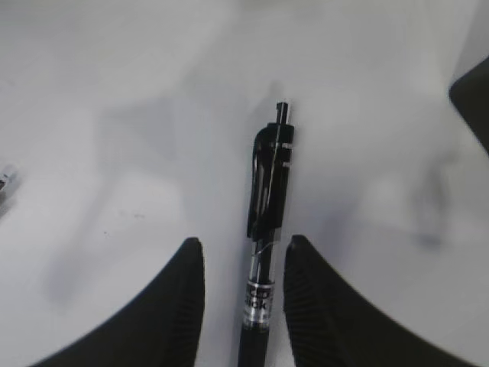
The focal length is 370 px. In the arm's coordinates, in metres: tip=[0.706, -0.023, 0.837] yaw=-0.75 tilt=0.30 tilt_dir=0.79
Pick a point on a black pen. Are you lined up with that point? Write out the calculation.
Black pen: pixel (272, 149)
Where the gripper would land: (239, 214)
Offset right in the picture ≈ 0.014 m
Offset up in the picture ≈ 0.029 m
Picture right, in the arm's axes = (cos(yaw), sin(yaw)) = (cos(-0.75), sin(-0.75)) = (0.732, -0.682)
Picture up, in the arm's axes = (-sin(yaw), cos(yaw)) = (0.682, 0.732)
Move = offset right × picture right + offset up × picture up = 0.014 × (0.732, -0.682) + 0.029 × (0.682, 0.732) = (0.030, 0.012) m
New position = tip + move = (0.706, -0.023) + (0.030, 0.012) = (0.736, -0.011) m
Distance to move = √(0.030² + 0.012²) = 0.032 m
Lined up (within 0.02 m)? 0.032 ≥ 0.02, so no
